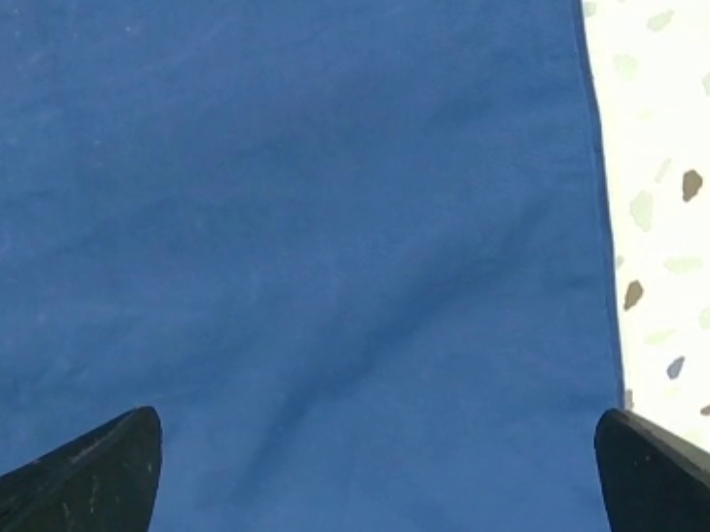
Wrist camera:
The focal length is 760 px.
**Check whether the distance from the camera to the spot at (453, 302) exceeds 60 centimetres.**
Nope.

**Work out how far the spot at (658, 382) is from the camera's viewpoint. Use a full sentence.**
From the viewpoint of this photo, the spot at (658, 382) is 32.3 centimetres away.

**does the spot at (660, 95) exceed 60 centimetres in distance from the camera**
Nope.

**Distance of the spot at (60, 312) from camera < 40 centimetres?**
Yep.

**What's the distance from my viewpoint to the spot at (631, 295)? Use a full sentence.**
The spot at (631, 295) lies at roughly 31.1 centimetres from the camera.

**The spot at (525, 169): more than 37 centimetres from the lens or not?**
Nope.

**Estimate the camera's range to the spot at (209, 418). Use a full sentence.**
The spot at (209, 418) lies at roughly 30.0 centimetres from the camera.

